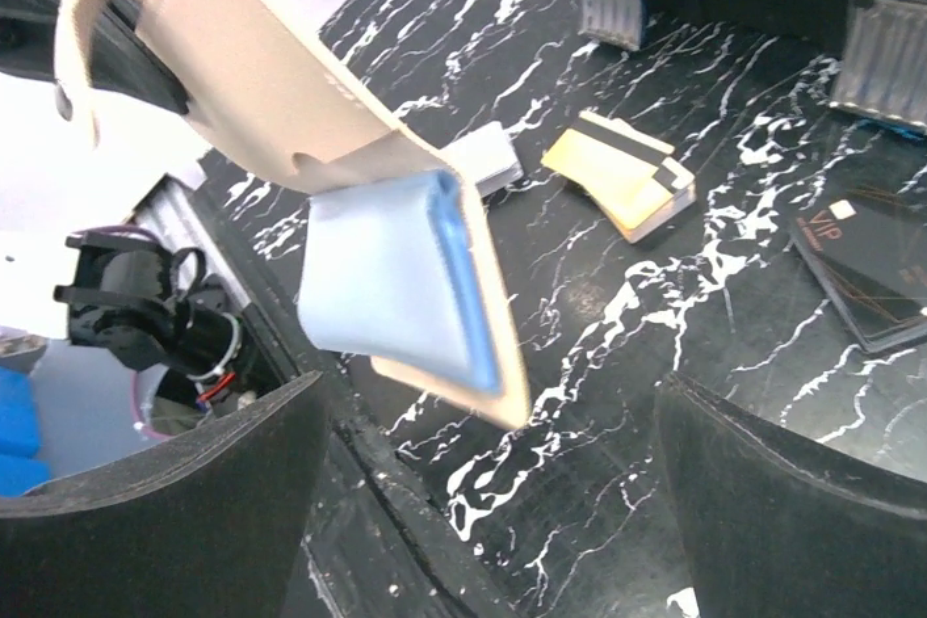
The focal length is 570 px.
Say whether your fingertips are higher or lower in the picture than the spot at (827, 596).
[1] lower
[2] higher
[2] higher
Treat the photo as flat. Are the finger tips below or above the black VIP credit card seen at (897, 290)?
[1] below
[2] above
[1] below
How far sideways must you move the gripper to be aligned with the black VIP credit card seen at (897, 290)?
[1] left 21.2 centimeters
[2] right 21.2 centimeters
[2] right 21.2 centimeters
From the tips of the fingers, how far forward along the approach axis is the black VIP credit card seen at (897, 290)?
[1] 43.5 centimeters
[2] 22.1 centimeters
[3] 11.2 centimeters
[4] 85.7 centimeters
[3] 11.2 centimeters
